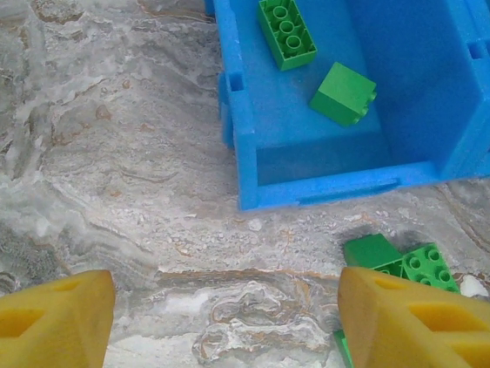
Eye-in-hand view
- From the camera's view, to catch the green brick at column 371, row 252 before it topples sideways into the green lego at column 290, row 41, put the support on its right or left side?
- Left.
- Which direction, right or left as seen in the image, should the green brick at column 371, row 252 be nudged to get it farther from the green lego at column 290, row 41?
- Right.
